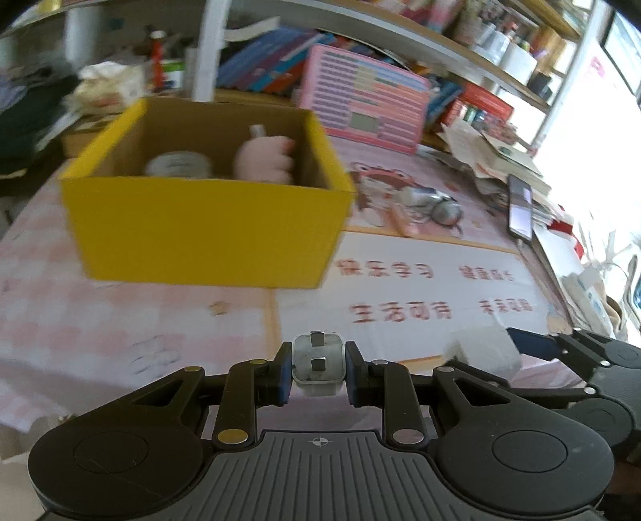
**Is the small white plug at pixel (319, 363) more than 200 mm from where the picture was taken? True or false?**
False.

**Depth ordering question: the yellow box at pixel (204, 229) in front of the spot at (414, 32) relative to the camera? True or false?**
True.

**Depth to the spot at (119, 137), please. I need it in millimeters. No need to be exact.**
245 mm.

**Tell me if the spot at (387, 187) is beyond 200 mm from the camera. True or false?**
True.

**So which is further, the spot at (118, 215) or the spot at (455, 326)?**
The spot at (455, 326).

